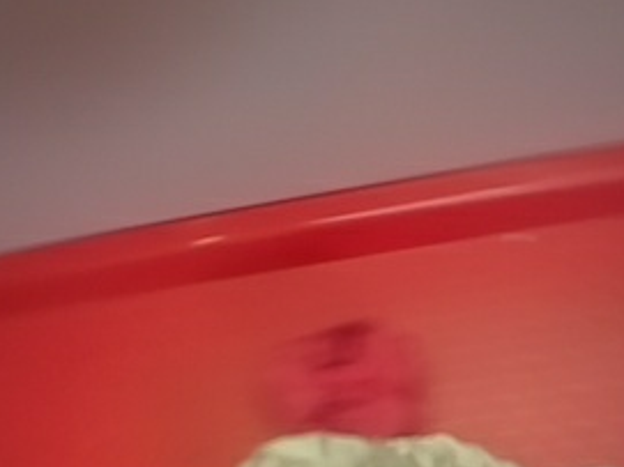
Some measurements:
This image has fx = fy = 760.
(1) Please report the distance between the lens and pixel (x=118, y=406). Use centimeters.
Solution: 25.7 centimeters
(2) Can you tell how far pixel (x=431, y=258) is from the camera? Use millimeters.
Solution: 259 millimeters
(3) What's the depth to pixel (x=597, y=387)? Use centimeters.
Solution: 23.6 centimeters
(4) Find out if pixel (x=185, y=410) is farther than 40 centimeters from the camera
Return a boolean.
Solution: false
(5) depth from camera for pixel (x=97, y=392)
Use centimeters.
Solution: 26.0 centimeters
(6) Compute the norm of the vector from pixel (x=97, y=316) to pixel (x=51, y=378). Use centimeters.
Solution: 2.7 centimeters
